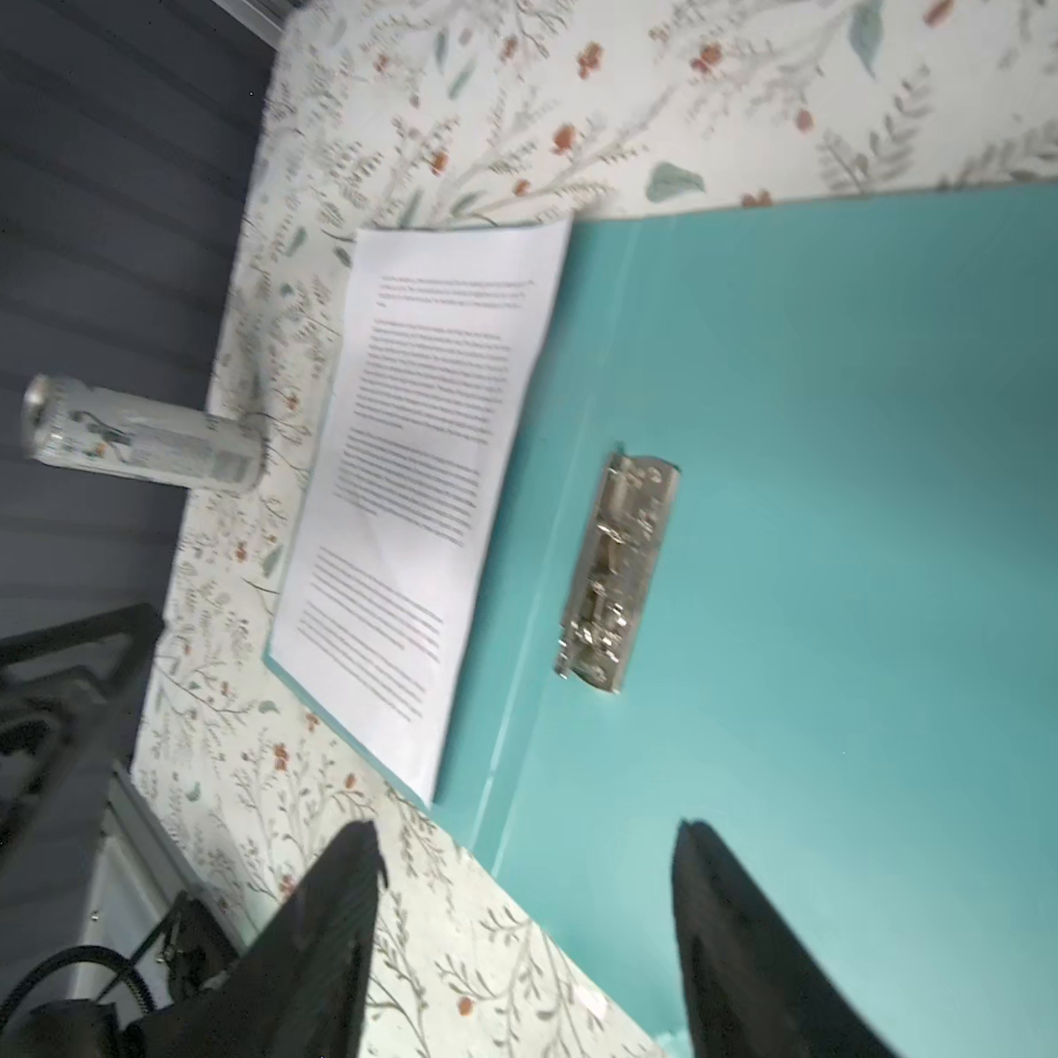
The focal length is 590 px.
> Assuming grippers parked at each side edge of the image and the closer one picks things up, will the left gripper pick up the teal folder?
no
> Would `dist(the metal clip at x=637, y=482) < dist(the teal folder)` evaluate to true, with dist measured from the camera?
no
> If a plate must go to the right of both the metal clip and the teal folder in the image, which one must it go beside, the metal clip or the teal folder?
the teal folder
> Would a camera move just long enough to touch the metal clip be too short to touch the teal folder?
no
